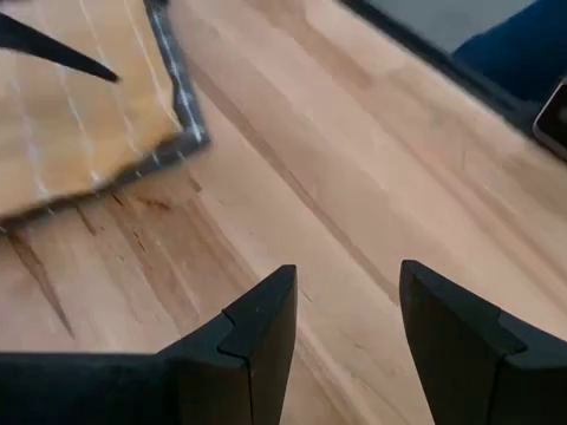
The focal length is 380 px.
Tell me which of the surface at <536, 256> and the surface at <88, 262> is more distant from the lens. the surface at <88, 262>
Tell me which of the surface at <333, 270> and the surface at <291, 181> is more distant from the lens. the surface at <291, 181>
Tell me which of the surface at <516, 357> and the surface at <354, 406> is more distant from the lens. the surface at <354, 406>
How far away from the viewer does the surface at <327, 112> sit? 10.7 inches
